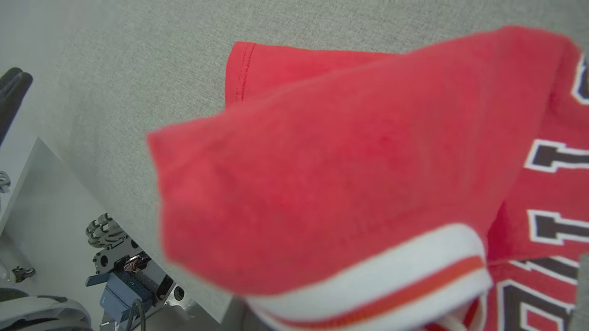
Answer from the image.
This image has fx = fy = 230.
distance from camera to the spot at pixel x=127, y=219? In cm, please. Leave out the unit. 22.2
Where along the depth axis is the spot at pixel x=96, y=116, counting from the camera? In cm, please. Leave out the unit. 25.1
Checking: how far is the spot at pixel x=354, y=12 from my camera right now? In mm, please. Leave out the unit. 176
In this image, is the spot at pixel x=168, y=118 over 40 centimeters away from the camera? no
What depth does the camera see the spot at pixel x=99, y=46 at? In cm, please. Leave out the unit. 26.3
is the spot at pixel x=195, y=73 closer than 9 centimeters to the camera no
